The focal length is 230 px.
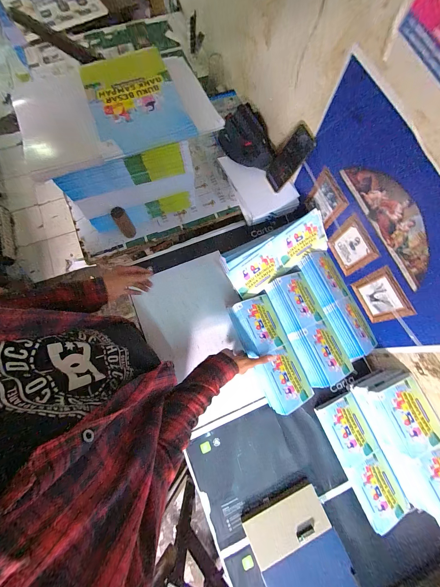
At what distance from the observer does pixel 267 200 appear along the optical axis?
0.738 metres

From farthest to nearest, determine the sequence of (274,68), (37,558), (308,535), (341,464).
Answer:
1. (274,68)
2. (341,464)
3. (308,535)
4. (37,558)

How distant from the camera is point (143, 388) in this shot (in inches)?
13.85

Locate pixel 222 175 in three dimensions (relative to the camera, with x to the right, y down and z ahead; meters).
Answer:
(0.009, -0.409, 0.809)

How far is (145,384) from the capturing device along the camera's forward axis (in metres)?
0.364

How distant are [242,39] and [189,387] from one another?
3.590ft

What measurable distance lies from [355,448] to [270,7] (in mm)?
1187

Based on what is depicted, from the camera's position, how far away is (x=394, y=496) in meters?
0.563

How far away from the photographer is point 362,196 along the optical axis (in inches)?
20.52

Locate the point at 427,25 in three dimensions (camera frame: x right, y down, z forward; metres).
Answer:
(0.298, -0.383, 0.333)

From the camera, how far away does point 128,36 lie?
108.1 centimetres

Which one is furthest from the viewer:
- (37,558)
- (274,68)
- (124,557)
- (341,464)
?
(274,68)

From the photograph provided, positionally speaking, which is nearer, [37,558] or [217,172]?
[37,558]

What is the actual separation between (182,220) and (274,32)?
21.55 inches

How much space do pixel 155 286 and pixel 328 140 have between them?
621mm

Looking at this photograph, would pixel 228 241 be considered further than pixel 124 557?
Yes

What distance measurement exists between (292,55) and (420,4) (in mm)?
328

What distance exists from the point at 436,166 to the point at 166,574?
1267 mm

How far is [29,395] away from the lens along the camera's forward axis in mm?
231

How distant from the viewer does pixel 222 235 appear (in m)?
0.804

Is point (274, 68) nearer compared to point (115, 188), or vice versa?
point (115, 188)

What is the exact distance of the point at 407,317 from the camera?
519mm

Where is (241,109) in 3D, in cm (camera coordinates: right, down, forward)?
(7.4, -61.4, 78.1)
